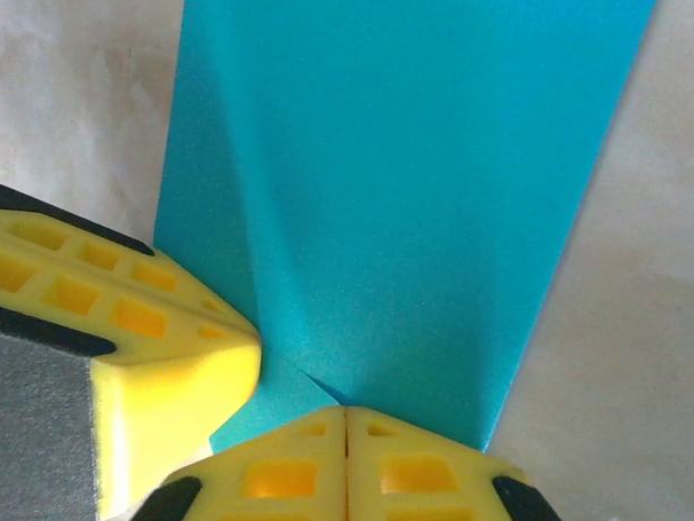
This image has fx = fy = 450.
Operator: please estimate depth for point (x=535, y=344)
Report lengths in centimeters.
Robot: In camera coordinates, point (x=535, y=344) has a depth of 7.2 cm.
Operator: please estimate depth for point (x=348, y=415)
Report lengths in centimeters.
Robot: In camera coordinates, point (x=348, y=415) has a depth of 8.5 cm.
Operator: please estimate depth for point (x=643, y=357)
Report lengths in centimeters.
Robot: In camera coordinates, point (x=643, y=357) has a depth of 6.4 cm.
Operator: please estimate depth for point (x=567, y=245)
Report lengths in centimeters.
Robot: In camera coordinates, point (x=567, y=245) has a depth of 6.7 cm.
